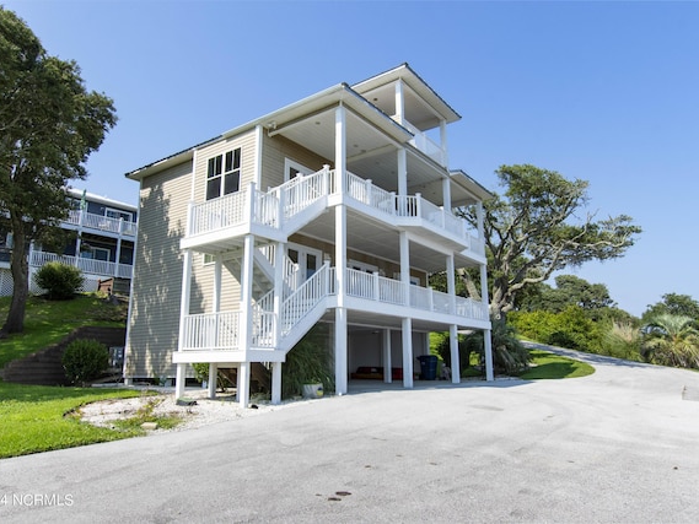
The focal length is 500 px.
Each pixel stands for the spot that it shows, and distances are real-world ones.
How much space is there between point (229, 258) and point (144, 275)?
7.16 m

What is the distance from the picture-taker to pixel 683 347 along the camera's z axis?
26.0 m

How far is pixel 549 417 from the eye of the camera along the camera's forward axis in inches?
382

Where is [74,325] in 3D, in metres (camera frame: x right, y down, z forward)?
(-12.12, 2.81, 22.26)

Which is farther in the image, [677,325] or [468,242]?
[677,325]

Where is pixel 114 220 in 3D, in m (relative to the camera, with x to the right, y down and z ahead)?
(-16.39, -2.92, 35.29)

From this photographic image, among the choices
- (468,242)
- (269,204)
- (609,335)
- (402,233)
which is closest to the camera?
(269,204)

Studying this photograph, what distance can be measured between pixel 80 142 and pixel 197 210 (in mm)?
11294

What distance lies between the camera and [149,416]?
9.77 m

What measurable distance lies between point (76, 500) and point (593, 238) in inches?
1248

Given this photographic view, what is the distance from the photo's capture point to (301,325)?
13.2m

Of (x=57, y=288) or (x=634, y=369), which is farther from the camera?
(x=57, y=288)

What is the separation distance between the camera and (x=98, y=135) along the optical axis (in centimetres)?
2250

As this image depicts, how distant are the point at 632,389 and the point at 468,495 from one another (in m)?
14.1

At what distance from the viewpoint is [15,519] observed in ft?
14.0

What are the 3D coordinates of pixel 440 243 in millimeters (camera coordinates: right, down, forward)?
(3600, -732, 19812)

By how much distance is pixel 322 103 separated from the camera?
15.6 meters

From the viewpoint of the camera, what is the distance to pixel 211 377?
13.7 metres

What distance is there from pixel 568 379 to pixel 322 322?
1075 cm

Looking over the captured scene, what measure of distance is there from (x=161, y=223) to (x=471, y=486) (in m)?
17.8

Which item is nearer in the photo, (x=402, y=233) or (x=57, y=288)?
(x=402, y=233)

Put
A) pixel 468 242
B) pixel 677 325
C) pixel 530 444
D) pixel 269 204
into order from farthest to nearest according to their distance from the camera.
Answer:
1. pixel 677 325
2. pixel 468 242
3. pixel 269 204
4. pixel 530 444

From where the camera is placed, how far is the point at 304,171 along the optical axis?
18164 mm
